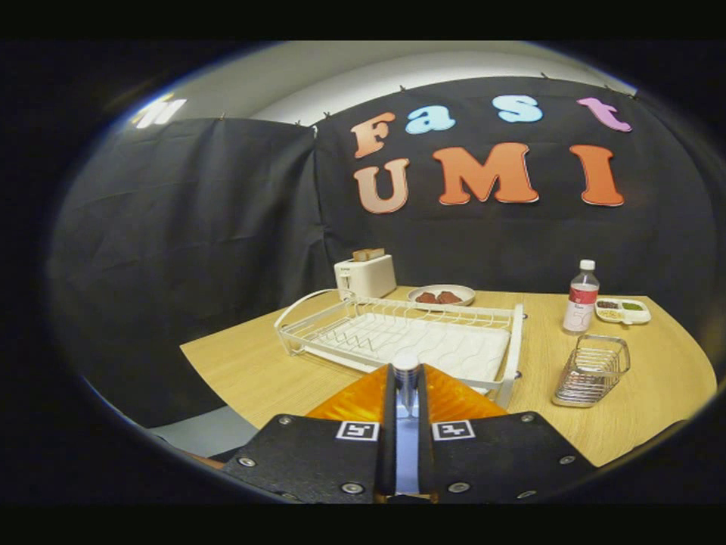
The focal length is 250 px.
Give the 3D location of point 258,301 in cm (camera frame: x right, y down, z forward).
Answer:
(-47.5, 16.3, 105.3)

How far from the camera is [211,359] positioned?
435mm

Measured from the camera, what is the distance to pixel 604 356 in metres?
0.183

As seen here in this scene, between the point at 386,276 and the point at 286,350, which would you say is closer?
the point at 286,350

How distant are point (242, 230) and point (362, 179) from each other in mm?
579

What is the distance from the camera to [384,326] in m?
0.520

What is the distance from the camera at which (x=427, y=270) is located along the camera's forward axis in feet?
3.006

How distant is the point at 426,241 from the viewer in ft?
2.907

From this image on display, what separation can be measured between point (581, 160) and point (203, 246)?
1377 millimetres

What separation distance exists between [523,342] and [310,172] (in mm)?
1293

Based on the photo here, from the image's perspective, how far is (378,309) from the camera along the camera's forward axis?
0.662m

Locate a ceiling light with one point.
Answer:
[156, 110]

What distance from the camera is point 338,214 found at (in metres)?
1.138

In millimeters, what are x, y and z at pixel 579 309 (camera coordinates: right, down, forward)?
(375, 80, 314)

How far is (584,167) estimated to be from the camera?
43.7 cm

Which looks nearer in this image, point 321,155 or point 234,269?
point 234,269

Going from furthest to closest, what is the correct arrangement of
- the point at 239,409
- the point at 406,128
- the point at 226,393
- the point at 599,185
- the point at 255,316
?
the point at 255,316, the point at 406,128, the point at 599,185, the point at 226,393, the point at 239,409

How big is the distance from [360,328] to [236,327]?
1.238ft
